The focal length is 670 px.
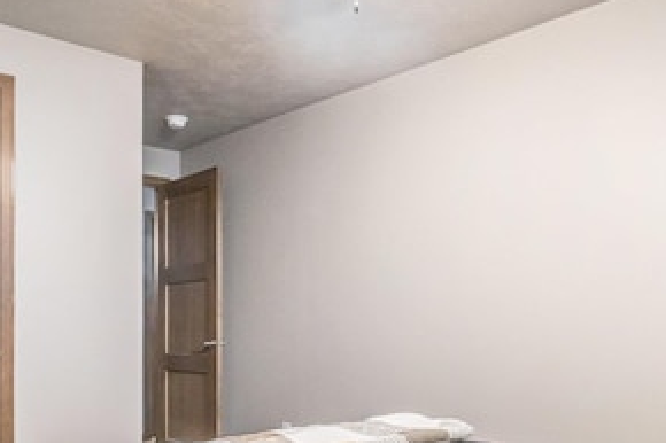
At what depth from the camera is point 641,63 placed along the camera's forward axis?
2.98 metres

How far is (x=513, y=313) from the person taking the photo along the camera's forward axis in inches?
128

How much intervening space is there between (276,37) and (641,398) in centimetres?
233

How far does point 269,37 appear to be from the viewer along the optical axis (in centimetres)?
336

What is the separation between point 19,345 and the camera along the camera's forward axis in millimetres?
2973

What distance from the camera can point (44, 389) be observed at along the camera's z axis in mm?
3025

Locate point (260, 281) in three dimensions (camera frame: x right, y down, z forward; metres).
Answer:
(-0.51, 0.43, 4.61)

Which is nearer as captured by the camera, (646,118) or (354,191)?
(646,118)

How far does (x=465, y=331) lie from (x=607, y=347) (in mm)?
724

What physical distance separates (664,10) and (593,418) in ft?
5.67

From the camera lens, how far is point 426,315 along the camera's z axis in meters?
3.61

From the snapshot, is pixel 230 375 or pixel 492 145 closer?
pixel 492 145

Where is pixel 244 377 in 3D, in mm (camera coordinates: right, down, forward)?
(-633, 1118, 4608)

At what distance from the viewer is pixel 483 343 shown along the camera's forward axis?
11.0ft

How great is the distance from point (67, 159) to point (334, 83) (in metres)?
1.58

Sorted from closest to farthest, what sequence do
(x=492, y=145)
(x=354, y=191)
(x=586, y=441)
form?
(x=586, y=441), (x=492, y=145), (x=354, y=191)

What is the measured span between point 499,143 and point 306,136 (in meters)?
1.42

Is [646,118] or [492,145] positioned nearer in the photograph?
[646,118]

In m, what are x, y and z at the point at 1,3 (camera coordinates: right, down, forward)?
(-1.42, -0.91, 2.94)

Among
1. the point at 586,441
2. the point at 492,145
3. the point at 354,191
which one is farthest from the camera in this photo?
the point at 354,191

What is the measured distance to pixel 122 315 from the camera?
336 centimetres

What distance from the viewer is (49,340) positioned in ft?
10.1

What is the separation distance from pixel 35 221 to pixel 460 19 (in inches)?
85.9
